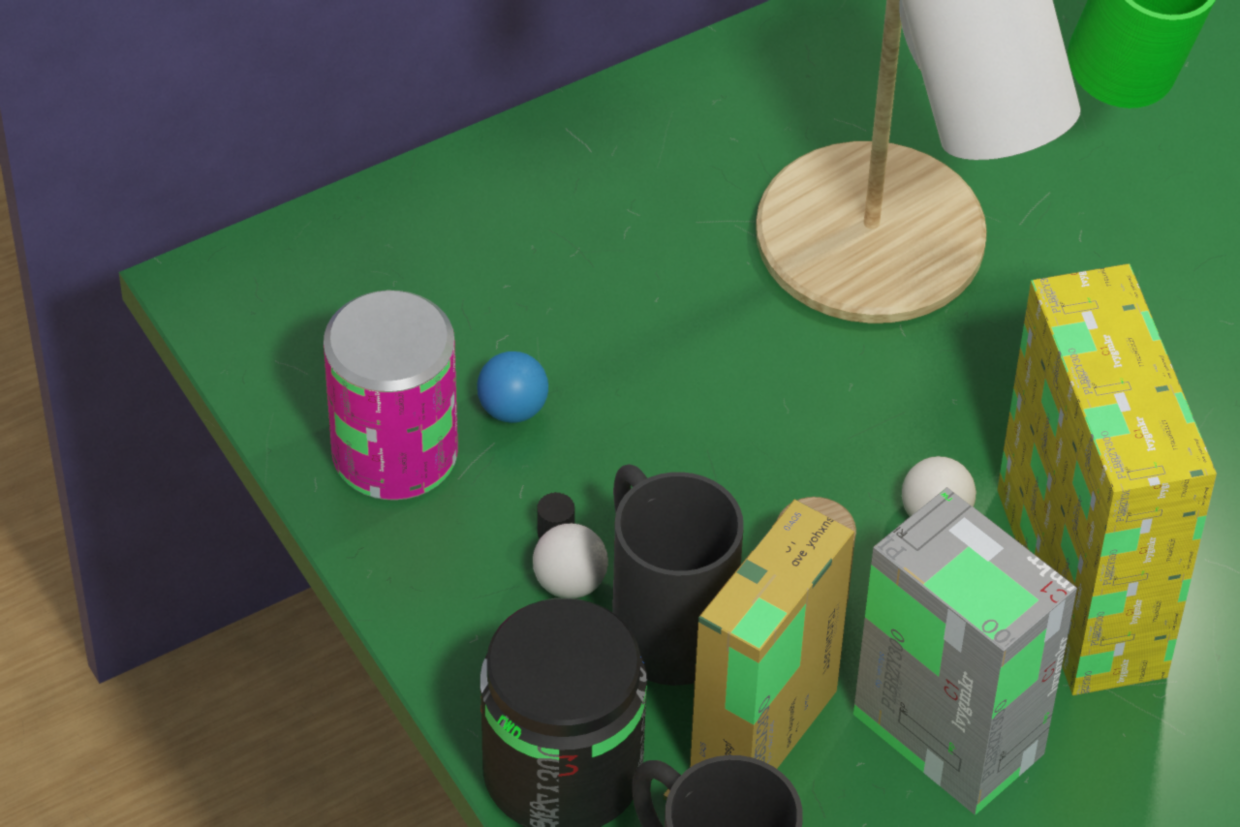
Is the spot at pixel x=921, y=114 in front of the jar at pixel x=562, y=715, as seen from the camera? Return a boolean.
false
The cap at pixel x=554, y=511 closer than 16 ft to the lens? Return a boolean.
true
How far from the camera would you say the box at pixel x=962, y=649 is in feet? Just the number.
6.3
